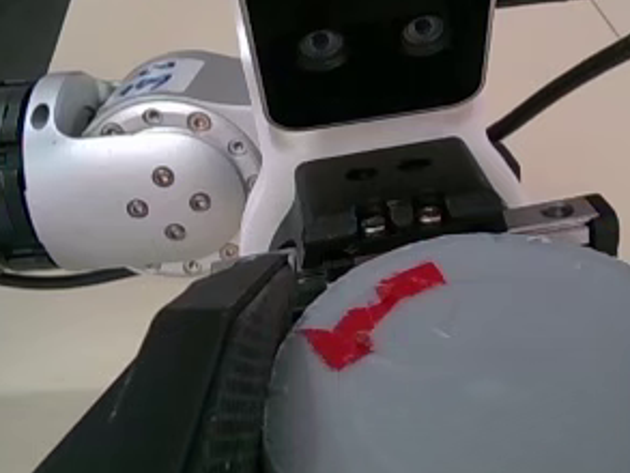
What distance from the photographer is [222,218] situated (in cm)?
23.6

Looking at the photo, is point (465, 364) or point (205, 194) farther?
point (205, 194)

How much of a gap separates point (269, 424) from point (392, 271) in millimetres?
21

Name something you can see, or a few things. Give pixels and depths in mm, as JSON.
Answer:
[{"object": "ribbed grey lid", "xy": [508, 413], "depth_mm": 77}]

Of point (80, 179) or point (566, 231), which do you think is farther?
point (80, 179)

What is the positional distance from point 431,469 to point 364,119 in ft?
0.322

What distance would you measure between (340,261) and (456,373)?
68 mm

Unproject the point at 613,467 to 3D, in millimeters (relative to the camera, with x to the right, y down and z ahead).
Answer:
(26, 20, 72)

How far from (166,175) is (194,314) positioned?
0.153 metres

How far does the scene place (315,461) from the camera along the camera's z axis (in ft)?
0.256

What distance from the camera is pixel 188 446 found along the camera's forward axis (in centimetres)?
6.8

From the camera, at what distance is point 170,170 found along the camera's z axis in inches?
9.00

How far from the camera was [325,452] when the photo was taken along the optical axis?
0.078m

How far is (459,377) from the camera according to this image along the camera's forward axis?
8.1 centimetres

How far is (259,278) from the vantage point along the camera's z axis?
91mm

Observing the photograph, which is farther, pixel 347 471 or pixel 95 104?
pixel 95 104

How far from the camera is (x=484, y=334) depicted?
0.278 feet

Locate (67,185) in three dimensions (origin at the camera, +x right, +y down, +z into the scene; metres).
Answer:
(-0.063, -0.014, 0.231)
